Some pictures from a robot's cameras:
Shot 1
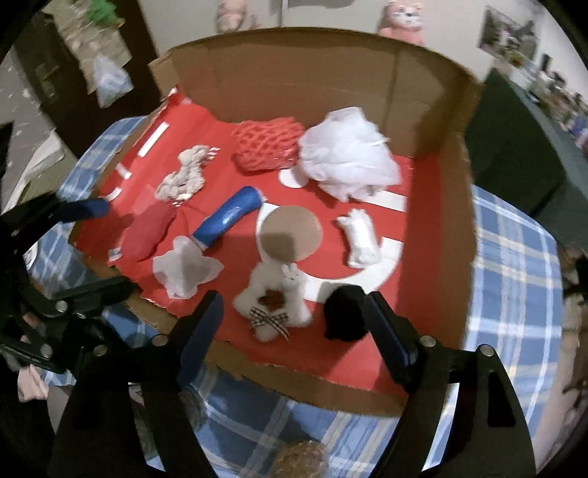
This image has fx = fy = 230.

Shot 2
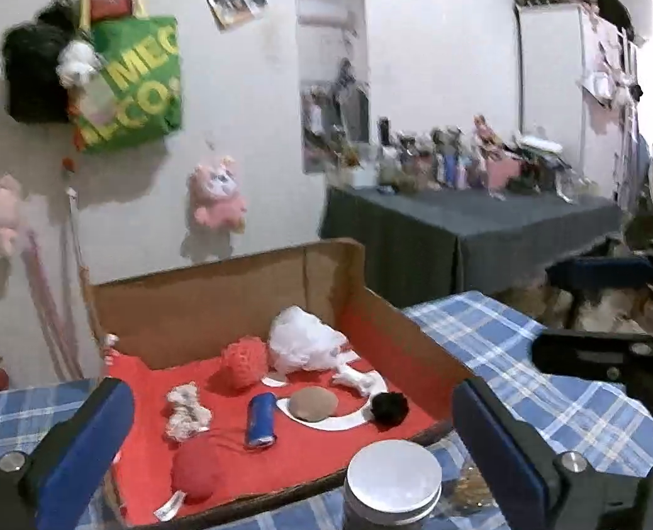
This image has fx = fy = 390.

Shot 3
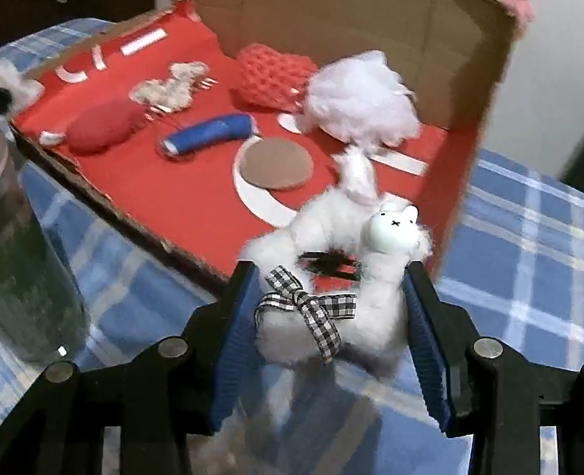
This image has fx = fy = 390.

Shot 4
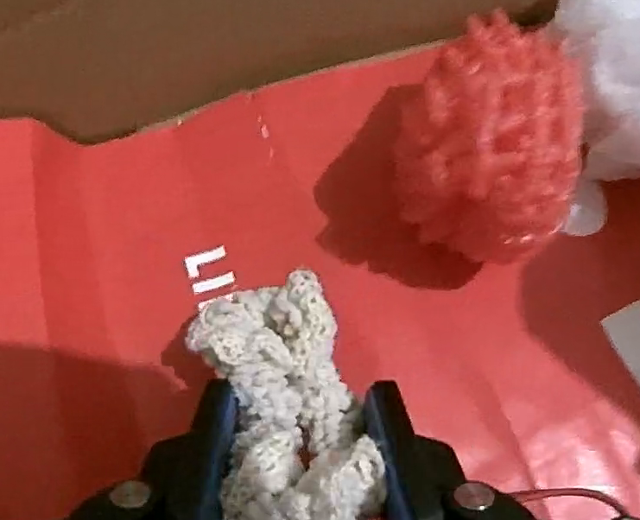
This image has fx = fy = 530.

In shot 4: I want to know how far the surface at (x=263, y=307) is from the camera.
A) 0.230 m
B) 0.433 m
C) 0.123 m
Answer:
C
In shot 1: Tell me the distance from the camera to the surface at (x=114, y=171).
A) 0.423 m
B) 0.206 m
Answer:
B
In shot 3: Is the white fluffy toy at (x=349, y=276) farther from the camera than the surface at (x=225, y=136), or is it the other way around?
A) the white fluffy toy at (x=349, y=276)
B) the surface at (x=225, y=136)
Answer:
B
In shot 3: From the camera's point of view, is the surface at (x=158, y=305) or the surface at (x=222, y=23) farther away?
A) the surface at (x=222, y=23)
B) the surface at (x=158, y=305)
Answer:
A
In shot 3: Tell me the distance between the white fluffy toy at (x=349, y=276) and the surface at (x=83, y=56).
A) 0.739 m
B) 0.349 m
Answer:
B
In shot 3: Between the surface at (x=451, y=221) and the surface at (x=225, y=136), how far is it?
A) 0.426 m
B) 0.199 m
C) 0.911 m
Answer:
B
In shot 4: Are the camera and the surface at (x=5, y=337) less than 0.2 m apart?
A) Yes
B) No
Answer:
A
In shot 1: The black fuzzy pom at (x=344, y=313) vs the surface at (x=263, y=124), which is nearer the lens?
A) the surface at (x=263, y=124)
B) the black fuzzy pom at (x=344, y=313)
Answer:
B
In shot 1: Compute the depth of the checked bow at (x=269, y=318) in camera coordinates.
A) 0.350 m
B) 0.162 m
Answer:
B
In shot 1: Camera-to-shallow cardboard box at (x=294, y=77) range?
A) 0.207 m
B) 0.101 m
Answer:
A
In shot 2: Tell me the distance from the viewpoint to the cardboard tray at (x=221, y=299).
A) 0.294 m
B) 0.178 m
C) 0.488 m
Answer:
C
